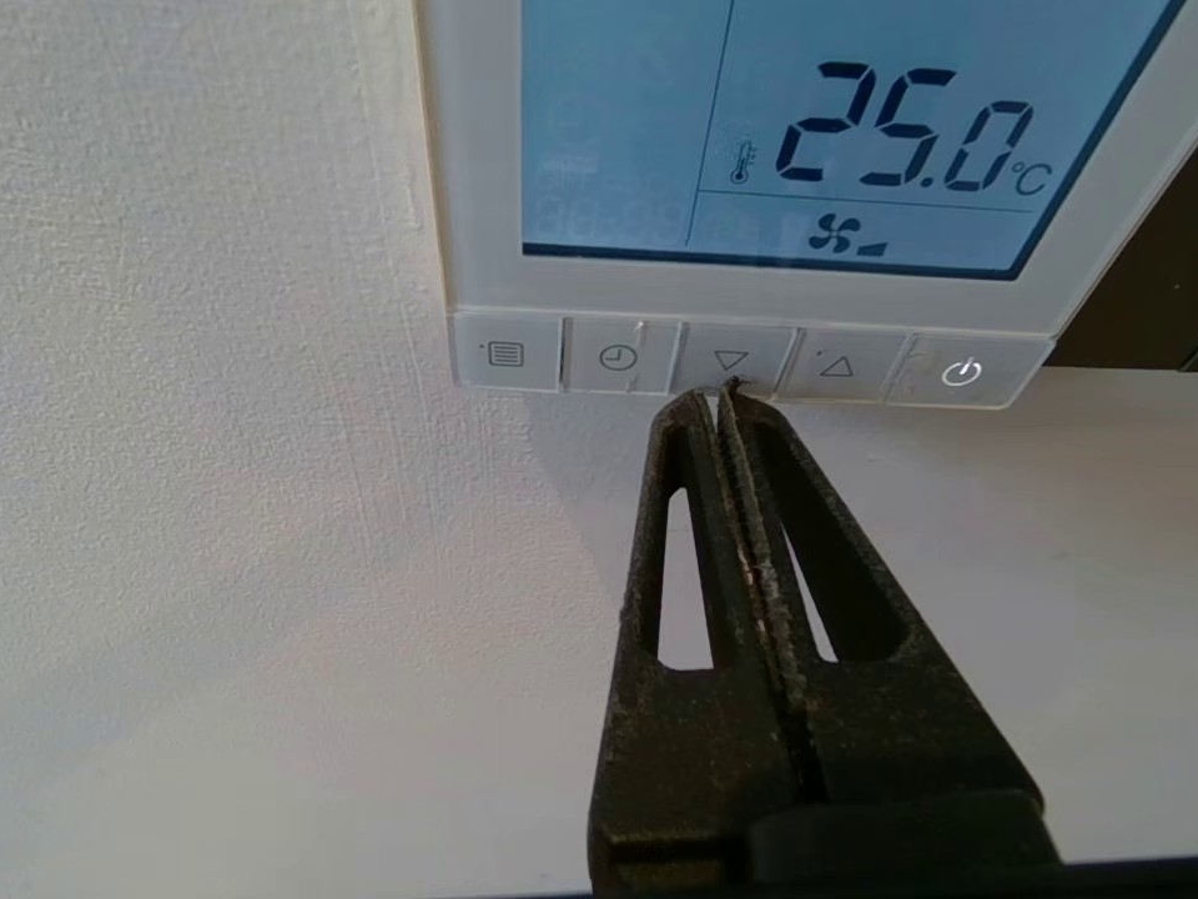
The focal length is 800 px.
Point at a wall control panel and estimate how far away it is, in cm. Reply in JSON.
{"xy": [795, 294], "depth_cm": 10.4}
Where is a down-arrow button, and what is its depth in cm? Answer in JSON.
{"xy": [731, 360], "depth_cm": 11.2}
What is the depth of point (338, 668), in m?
0.212
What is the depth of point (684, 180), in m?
0.090
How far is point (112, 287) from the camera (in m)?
0.120
